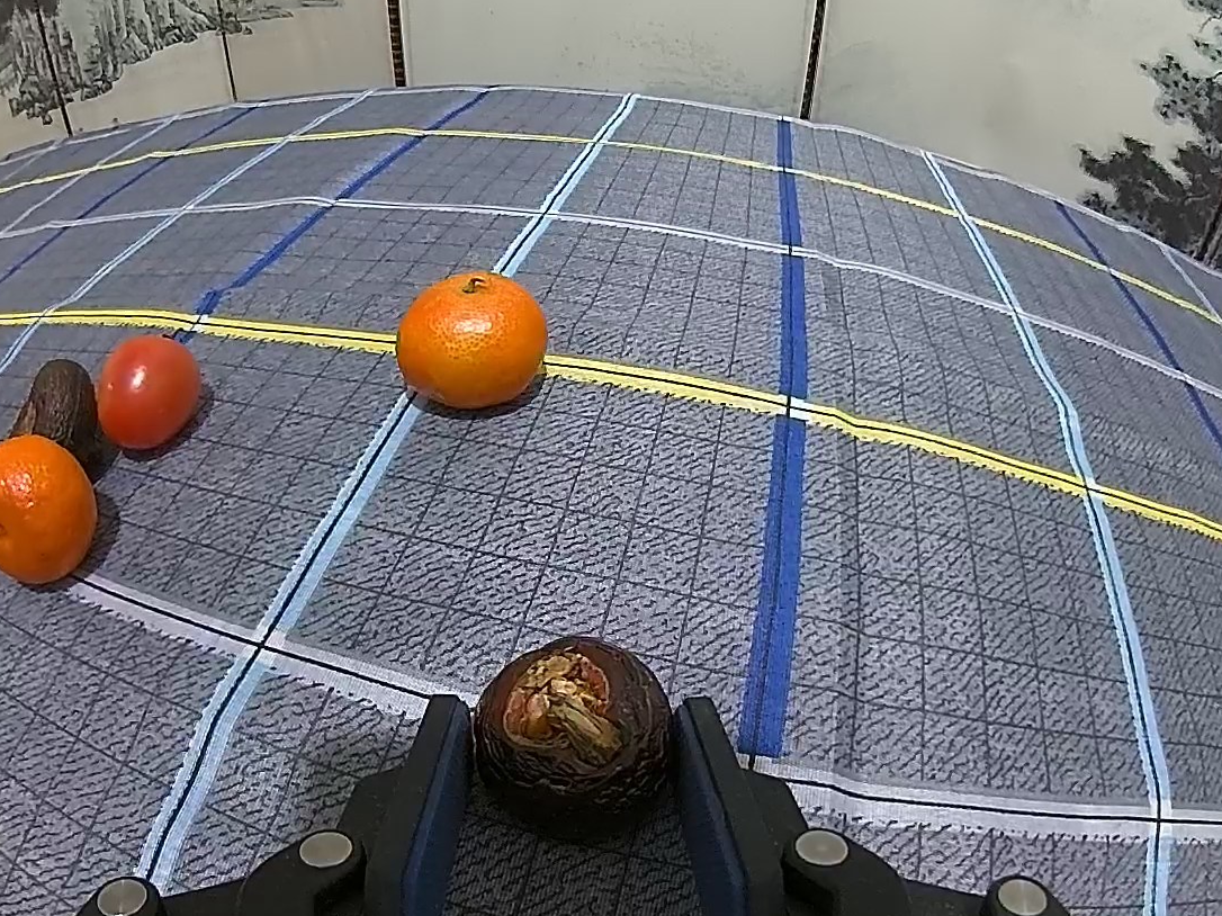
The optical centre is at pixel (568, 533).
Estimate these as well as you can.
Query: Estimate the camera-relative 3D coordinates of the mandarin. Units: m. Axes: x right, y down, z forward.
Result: (-0.024, -0.051, 0.167)
